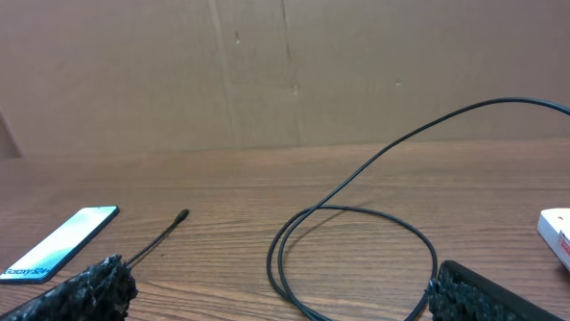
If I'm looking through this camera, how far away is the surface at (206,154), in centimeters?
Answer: 69.8 centimetres
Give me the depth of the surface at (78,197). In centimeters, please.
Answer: 59.8 centimetres
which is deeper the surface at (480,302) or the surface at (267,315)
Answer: the surface at (267,315)
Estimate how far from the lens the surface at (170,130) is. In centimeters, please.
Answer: 73.0 centimetres
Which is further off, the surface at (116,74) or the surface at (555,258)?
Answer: the surface at (116,74)
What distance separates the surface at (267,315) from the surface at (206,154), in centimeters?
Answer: 46.1 centimetres
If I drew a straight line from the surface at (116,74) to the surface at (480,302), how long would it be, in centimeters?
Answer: 79.6 centimetres
